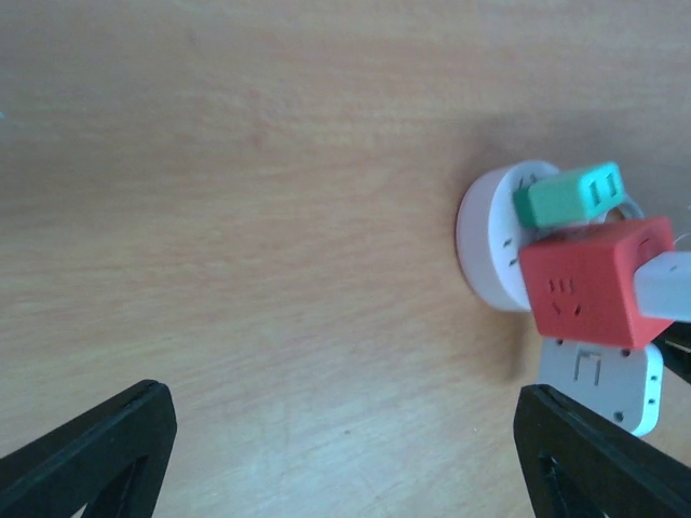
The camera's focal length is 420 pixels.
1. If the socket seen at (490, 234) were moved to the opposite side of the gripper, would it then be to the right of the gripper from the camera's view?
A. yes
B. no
B
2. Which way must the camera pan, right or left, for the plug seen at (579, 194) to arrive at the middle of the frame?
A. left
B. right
B
